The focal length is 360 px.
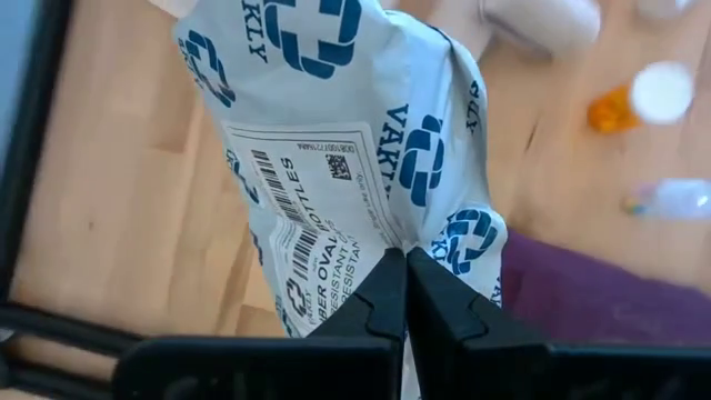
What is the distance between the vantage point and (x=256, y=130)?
0.118 m

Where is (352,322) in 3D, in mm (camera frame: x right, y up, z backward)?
(-1, -21, -63)

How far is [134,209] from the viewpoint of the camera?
36.1cm

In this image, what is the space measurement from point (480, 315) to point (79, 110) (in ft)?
1.454

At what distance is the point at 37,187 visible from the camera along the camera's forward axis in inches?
14.24

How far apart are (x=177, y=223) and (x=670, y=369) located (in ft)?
1.278

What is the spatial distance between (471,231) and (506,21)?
0.266 meters

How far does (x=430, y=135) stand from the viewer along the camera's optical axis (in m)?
0.102

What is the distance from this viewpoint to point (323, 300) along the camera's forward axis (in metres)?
0.126

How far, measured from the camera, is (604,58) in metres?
0.370

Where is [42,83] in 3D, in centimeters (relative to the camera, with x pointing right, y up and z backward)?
(-31.7, 12.0, -35.7)

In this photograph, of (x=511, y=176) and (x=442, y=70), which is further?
(x=511, y=176)

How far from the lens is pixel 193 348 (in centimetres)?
3.5

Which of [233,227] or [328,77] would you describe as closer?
[328,77]

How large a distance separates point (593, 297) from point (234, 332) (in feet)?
1.121

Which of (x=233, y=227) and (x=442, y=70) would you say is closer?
(x=442, y=70)

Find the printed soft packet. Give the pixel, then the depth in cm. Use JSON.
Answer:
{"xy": [344, 145], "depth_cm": 10.6}

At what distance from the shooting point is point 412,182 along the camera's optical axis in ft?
0.343
